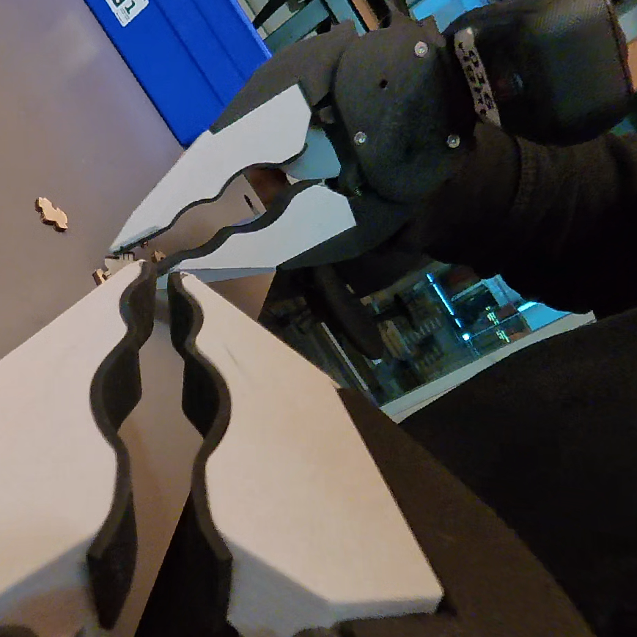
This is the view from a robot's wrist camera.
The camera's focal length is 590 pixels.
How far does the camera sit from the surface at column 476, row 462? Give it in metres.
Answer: About 0.293 m.
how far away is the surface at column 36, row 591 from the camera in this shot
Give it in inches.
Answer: It's 2.3 in away.
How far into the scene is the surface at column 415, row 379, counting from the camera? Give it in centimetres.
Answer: Estimated at 509.1 cm.
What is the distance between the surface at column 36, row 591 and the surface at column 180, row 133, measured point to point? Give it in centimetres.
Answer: About 50.7 cm, straight-line.
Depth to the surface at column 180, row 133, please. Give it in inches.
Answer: 20.3 in or so.
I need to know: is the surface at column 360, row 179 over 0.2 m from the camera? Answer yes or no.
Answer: Yes
